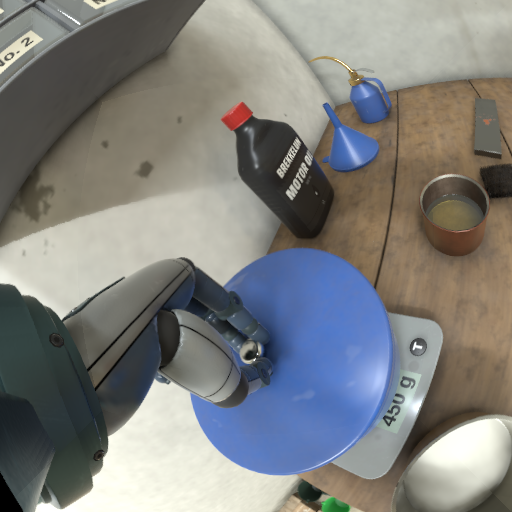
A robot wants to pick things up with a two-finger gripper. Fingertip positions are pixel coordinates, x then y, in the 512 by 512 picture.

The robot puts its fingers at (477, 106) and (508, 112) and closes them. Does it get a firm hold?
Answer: No

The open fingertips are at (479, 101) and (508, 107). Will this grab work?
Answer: No

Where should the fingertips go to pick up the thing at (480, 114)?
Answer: [[470, 122], [504, 127]]

